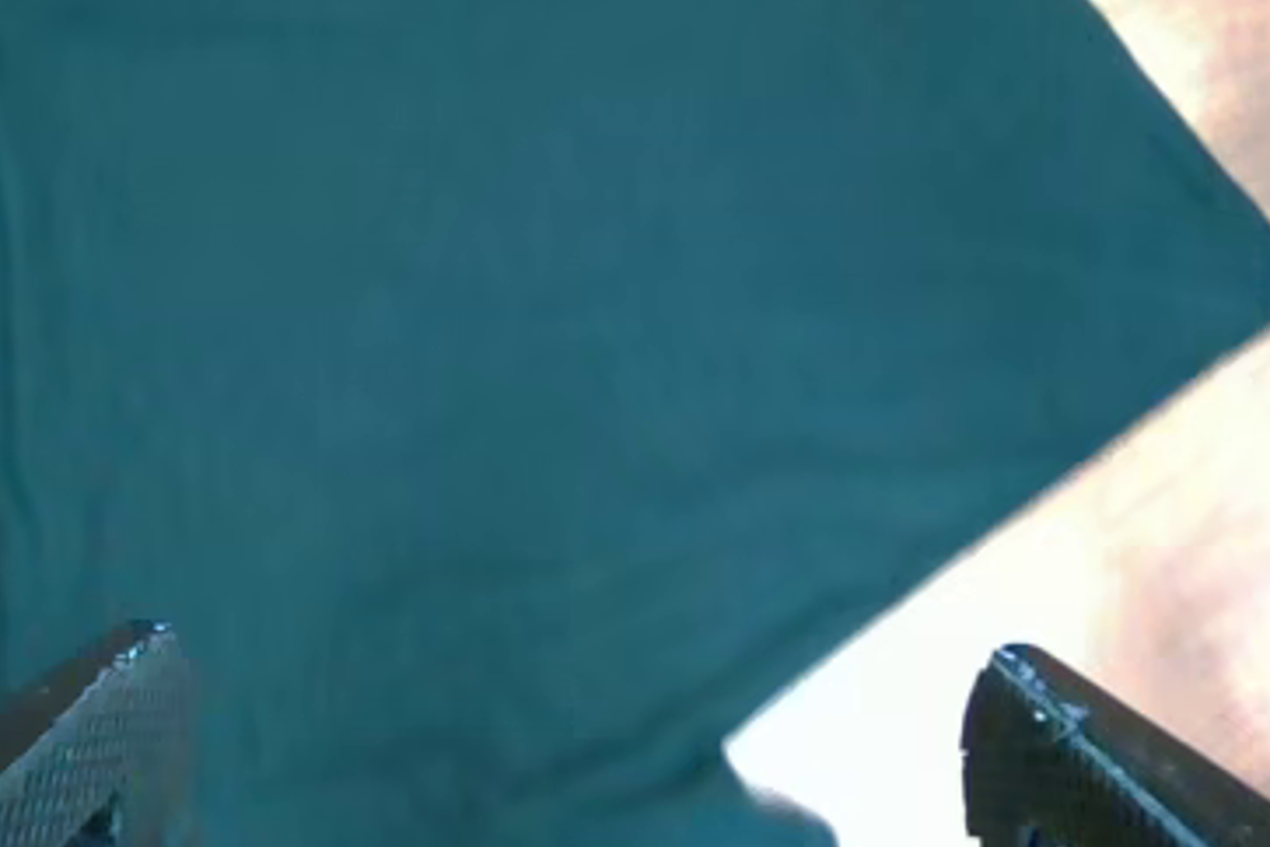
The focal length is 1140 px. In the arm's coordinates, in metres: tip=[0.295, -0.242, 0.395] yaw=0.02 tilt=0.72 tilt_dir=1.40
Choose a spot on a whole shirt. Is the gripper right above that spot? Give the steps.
Whole shirt: at (477, 250)
Spot straight below the gripper: (419, 596)
Gap right in the picture ≈ 0.019 m
Gap up in the picture ≈ 0.152 m
Picture right, in the arm's axes = (cos(yaw), sin(yaw)) = (cos(0.02), sin(0.02)) = (1.000, 0.020)
Picture up, in the arm's axes = (-sin(yaw), cos(yaw)) = (-0.020, 1.000)
Move = gap right × picture right + gap up × picture up = 0.019 × (1.000, 0.020) + 0.152 × (-0.020, 1.000) = (0.016, 0.152) m
Goal = tip + move = (0.295, -0.242) + (0.016, 0.152) = (0.311, -0.090) m
Length of the move = √(0.016² + 0.152²) = 0.153 m
Lined up (within 0.02 m)? 0.153 ≥ 0.02, so no
